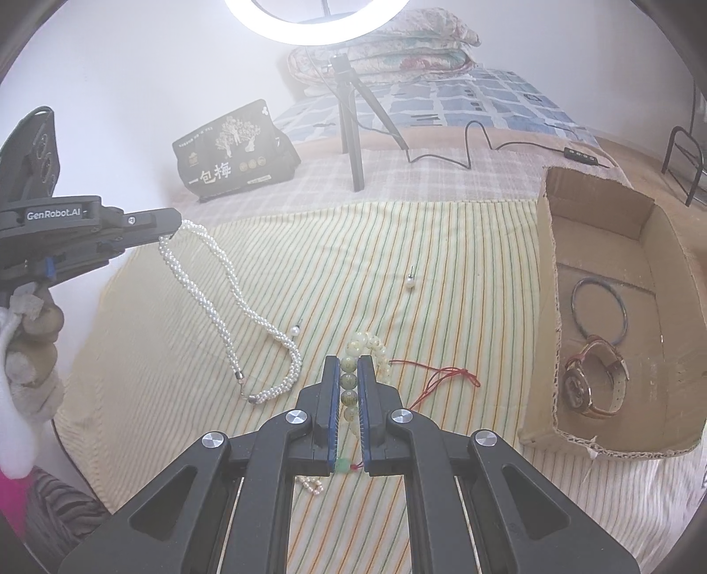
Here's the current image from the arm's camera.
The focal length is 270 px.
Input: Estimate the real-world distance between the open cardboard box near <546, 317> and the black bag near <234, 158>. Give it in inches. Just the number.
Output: 19.4
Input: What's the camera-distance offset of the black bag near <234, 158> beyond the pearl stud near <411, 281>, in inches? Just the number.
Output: 6.8
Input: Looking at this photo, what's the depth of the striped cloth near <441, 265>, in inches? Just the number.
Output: 9.4
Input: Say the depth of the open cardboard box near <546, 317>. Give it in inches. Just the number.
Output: 5.9
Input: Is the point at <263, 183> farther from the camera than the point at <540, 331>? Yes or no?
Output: yes
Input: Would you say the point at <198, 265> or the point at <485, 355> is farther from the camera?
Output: point at <198, 265>
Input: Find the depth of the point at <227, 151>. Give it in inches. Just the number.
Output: 15.8
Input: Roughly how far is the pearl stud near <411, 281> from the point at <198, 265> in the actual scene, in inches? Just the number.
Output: 11.5
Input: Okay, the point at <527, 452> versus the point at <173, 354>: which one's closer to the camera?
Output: point at <527, 452>
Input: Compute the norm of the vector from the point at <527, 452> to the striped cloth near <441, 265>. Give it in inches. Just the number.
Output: 6.9
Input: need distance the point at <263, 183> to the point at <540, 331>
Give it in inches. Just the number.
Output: 17.9
